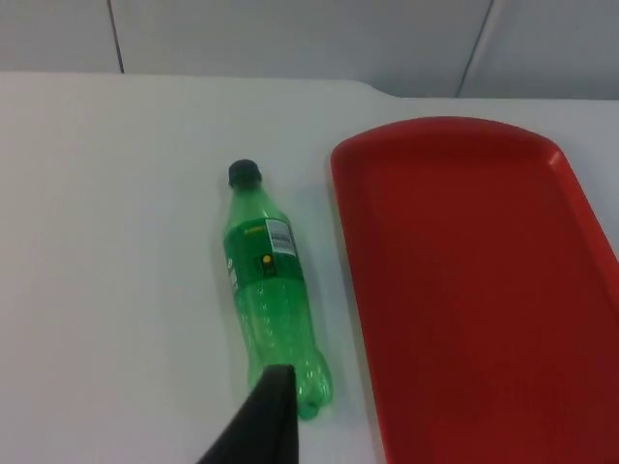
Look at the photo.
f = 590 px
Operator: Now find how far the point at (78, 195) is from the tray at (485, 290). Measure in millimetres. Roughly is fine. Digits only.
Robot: 384
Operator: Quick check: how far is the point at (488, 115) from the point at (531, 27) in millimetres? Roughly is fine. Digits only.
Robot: 103
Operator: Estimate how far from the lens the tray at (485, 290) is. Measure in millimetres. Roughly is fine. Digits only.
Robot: 543
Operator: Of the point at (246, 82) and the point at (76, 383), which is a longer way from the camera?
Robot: point at (246, 82)
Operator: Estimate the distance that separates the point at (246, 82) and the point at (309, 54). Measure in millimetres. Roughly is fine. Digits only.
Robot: 77
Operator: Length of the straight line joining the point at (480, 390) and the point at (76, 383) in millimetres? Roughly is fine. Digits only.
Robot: 316
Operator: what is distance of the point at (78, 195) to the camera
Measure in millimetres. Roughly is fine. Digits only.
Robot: 554
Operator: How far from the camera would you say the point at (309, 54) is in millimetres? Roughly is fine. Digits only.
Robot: 662
